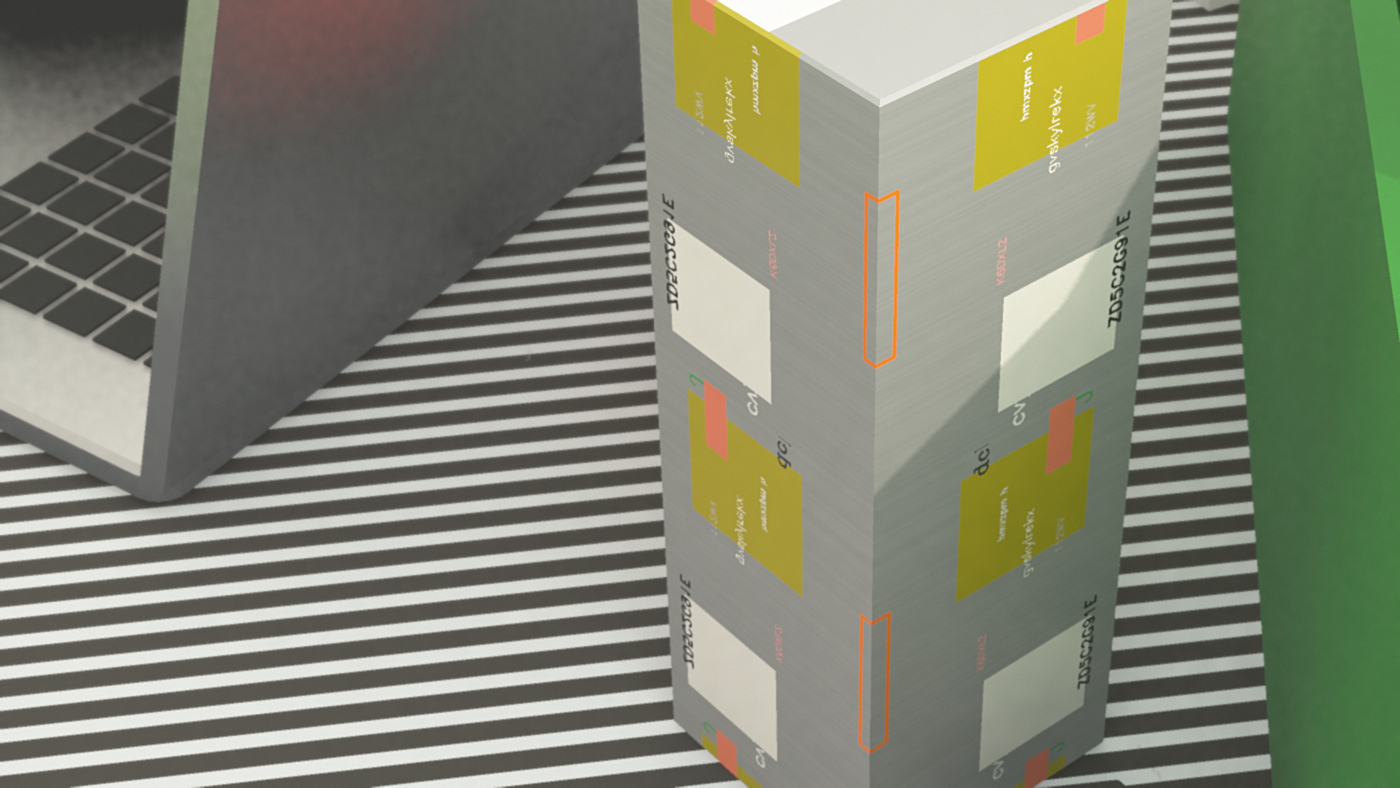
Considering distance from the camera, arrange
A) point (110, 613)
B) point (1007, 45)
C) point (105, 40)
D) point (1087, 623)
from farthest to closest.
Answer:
point (105, 40) → point (110, 613) → point (1087, 623) → point (1007, 45)

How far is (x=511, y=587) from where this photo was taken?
64.4 centimetres

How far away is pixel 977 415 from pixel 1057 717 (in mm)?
104

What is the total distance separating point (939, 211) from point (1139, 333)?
78mm

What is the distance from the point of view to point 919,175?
455 mm

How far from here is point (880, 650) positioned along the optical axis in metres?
0.52

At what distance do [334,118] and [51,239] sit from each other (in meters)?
0.16

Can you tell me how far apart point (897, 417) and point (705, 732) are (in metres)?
0.14

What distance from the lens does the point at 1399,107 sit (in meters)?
0.49

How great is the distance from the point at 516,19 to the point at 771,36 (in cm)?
22.5

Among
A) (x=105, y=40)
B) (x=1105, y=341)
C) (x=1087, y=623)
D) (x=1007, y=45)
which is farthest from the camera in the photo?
(x=105, y=40)

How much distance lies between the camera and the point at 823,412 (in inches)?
19.48

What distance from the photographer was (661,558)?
25.60 inches

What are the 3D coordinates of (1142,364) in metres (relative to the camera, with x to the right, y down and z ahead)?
(0.119, -0.008, 0.705)

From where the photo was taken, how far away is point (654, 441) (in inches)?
27.01

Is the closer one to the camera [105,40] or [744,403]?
[744,403]

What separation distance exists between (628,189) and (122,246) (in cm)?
14.8

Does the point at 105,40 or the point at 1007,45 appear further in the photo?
the point at 105,40

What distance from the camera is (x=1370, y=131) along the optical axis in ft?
1.58

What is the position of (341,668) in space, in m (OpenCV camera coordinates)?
(-0.085, 0.065, 0.623)

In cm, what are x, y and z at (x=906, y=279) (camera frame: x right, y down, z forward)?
(3.7, -2.0, 46.7)

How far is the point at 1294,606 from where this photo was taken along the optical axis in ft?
1.84

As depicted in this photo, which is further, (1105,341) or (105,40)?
(105,40)
